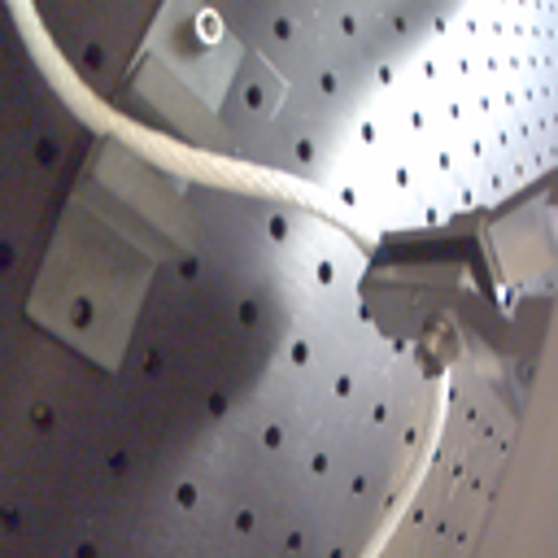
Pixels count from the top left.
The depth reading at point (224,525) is 14.5 centimetres.
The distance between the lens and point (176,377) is 13.5 centimetres.
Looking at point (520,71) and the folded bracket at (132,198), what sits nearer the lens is the folded bracket at (132,198).
